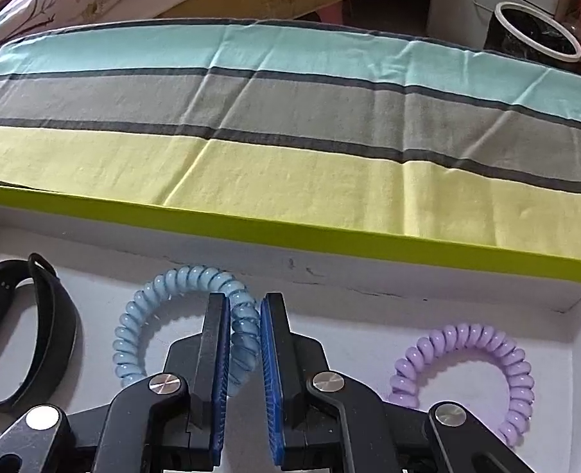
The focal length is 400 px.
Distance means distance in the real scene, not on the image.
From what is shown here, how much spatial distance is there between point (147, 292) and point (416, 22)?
1279 millimetres

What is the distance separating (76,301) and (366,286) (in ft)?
0.365

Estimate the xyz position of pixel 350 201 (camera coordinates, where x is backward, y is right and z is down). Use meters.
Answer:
(-0.167, 0.026, -0.015)

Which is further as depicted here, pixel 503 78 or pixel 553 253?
pixel 503 78

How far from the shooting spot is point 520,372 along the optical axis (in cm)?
11.6

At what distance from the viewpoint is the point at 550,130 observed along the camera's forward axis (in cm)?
18.5

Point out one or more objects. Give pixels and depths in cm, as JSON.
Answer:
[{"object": "striped cloth", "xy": [309, 155], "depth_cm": 18.0}]

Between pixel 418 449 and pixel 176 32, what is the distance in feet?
0.901

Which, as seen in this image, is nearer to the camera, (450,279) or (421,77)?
(450,279)

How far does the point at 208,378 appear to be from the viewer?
3.19 inches

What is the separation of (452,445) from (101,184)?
17.9 cm

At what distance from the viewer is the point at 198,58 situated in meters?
0.224

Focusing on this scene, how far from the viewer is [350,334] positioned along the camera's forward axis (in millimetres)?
133

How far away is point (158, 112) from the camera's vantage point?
19.9 centimetres

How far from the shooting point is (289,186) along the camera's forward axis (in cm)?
17.2

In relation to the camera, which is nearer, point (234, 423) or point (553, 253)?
point (234, 423)

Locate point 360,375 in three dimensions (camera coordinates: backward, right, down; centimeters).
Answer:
(-12.5, 2.4, 4.6)

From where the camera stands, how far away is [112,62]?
0.231 metres
